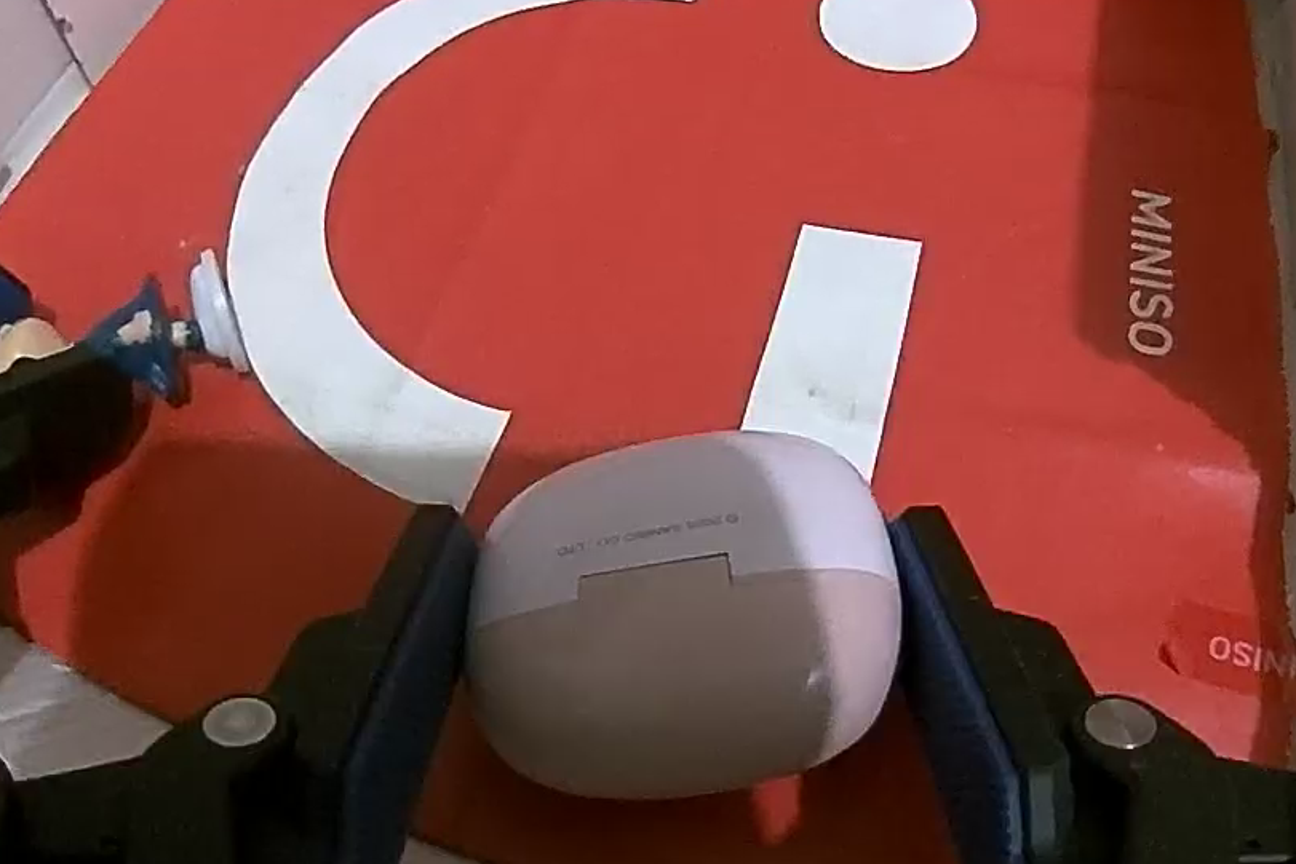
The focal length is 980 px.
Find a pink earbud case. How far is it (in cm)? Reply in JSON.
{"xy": [687, 634], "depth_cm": 9.7}
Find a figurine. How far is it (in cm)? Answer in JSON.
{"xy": [144, 347], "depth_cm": 14.1}
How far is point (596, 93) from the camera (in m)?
0.18
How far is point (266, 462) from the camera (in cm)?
14.4
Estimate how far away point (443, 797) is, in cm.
11.4
